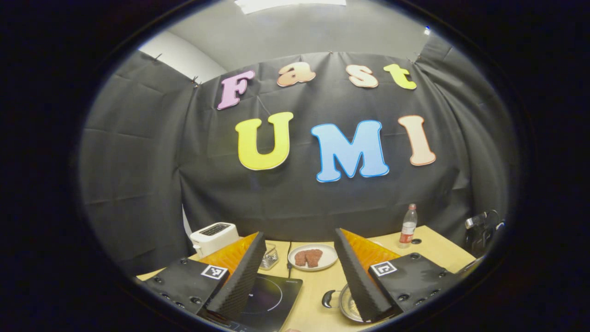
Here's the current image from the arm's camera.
- please estimate depth for point (x=316, y=128)
Report lengths in centimeters.
- About 74.3 cm
- What is the distance between the camera and point (x=265, y=148) in centimeters?
- About 79.1 cm
- Work out how far point (x=199, y=122) is from the camera's viewpoint. Report lengths in centimeters.
- About 90.0 cm
- What is the depth separation between point (x=405, y=138) and point (x=224, y=178), the farther of the two in centimeters?
- About 18.5 cm
- i need the depth for point (x=305, y=95)
Report lengths in centimeters.
- About 77.1 cm
- How far does point (x=223, y=161) lie from the point of view of this shot in centimeters?
- About 82.1 cm
